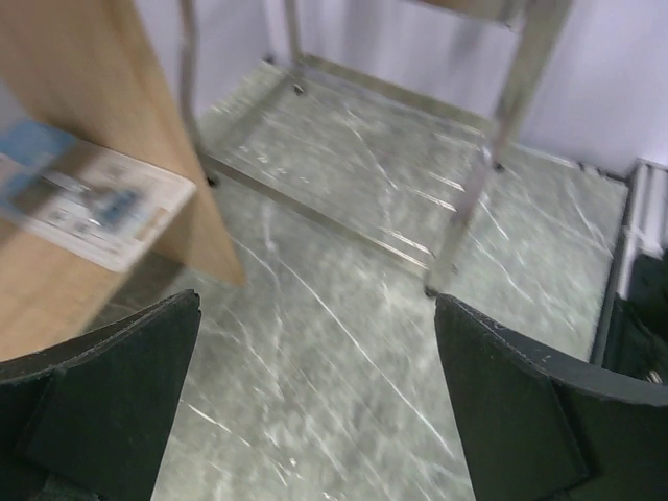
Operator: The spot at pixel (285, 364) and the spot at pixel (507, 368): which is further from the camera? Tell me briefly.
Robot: I think the spot at pixel (285, 364).
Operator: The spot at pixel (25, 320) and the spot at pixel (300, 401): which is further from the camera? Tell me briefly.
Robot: I think the spot at pixel (300, 401).
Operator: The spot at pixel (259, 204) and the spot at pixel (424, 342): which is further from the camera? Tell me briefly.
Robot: I think the spot at pixel (259, 204).
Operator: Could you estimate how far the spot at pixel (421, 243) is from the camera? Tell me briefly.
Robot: It's roughly 587 mm from the lens.
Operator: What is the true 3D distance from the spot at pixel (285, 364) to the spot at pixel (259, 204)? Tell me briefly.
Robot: Best guess: 256 mm.
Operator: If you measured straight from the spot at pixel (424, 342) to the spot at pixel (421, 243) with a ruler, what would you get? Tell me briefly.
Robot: About 148 mm.
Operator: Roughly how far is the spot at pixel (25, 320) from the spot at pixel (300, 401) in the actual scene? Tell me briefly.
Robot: The distance is about 285 mm.
